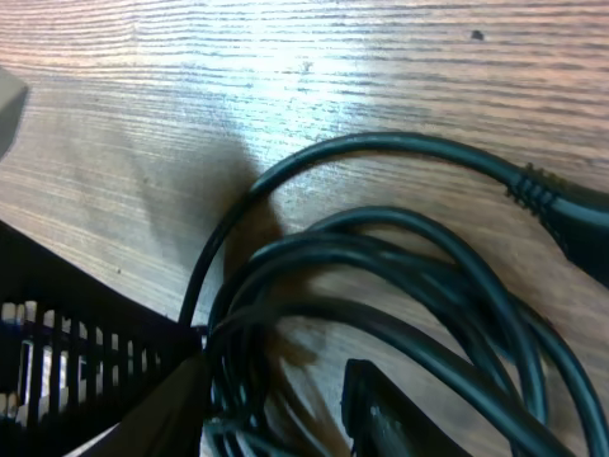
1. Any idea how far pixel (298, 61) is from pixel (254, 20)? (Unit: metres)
About 0.028m apart.
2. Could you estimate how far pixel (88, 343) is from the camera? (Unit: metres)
It's 0.113m away.
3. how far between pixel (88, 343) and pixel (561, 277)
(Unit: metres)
Close to 0.132m.
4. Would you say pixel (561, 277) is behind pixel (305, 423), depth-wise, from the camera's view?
No.
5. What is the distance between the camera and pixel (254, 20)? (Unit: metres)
Close to 0.161m.
